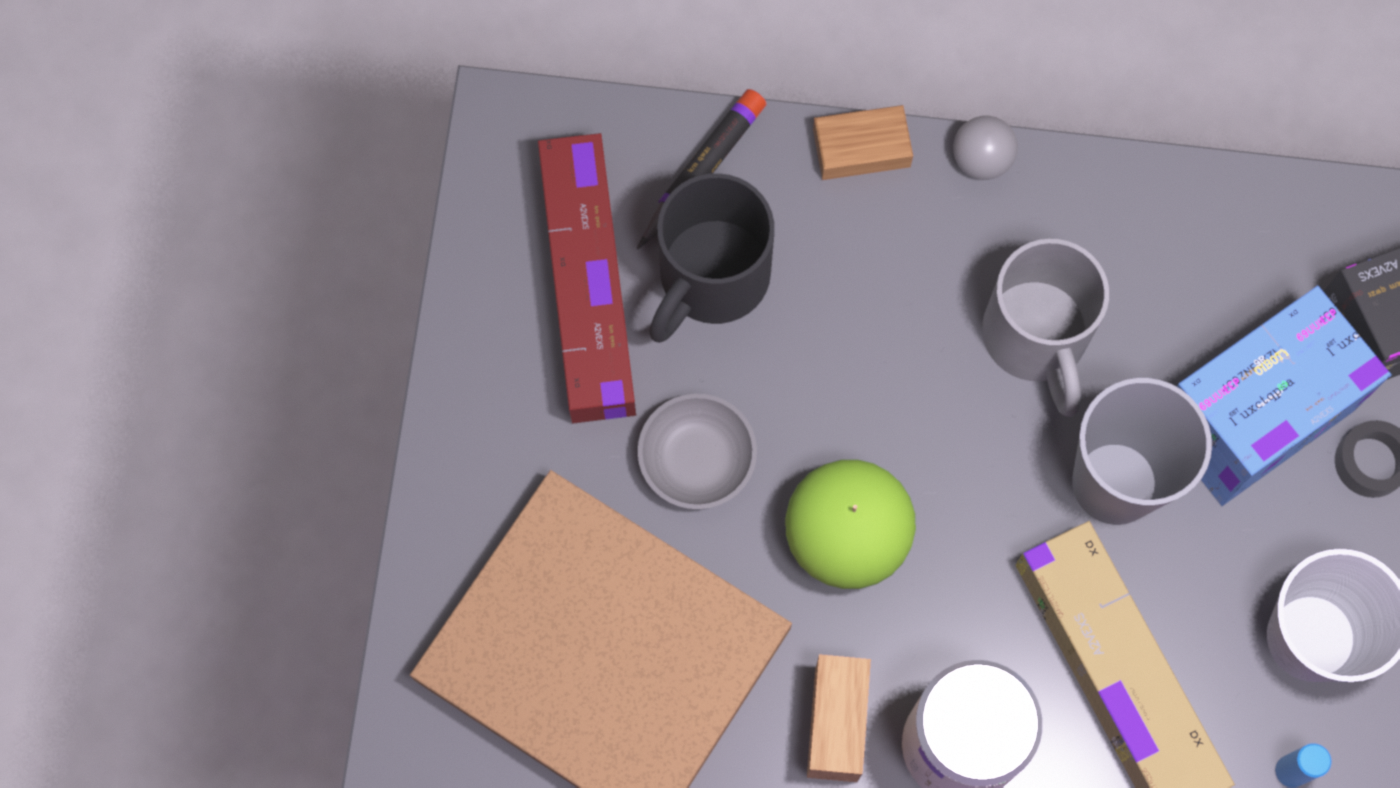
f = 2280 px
Using depth, how far is the block @ (x=862, y=142) from the cup @ (x=1337, y=618)?

approximately 0.44 metres

I want to know how far the cup @ (x=1337, y=618) is from the camera.

approximately 1.45 metres

distance from camera to the ball @ (x=985, y=147)?

approximately 1.50 metres

Distance between the ball @ (x=985, y=147) and the marker @ (x=713, y=149) please

approximately 0.18 metres

Is the block @ (x=862, y=142) less than 0.8 metres out from the lens? True or false?

false

